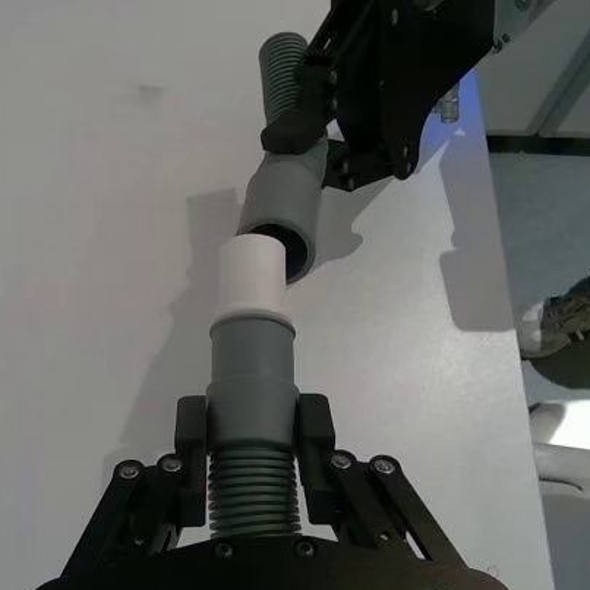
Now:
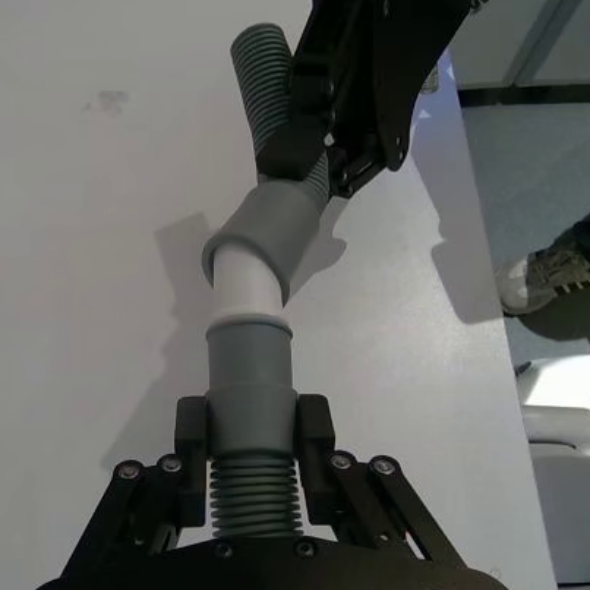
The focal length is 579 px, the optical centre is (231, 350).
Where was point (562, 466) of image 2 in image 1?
[568, 505]
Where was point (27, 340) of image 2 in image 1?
[47, 315]
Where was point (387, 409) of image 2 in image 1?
[391, 408]
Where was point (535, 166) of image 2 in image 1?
[554, 214]
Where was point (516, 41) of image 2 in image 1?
[541, 92]
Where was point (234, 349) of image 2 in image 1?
moved
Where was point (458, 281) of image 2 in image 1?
[469, 293]
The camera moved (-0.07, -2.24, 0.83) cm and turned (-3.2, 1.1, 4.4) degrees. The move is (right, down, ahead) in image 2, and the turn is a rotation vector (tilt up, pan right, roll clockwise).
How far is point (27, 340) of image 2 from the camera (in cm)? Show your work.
In image 1: (47, 315)
Lens distortion: small
With the camera's turn undone = (47, 315) rotated by (3.2, -1.1, -4.4) degrees = (30, 297)
Parallax in y = 297 - 340 = -43 px
Pixels from centre = 297 - 350 = -53 px
Depth = (focal length · move down - pixels from centre · move ahead) / parallax = (579 · (-2.24) - (-53) · 0.83) / (-43) = (-1296.96 - (-43.99)) / (-43) = -1252.97 / (-43) = 29.1 cm
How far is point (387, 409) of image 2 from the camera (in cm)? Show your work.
In image 1: (391, 408)
Lens distortion: small
With the camera's turn undone = (391, 408) rotated by (3.2, -1.1, -4.4) degrees = (381, 363)
Parallax in y = 363 - 409 = -46 px
Pixels from centre = 363 - 350 = 13 px
Depth = (focal length · move down - pixels from centre · move ahead) / parallax = (579 · (-2.24) - 13 · 0.83) / (-46) = (-1296.96 - 10.79) / (-46) = -1307.75 / (-46) = 28.4 cm
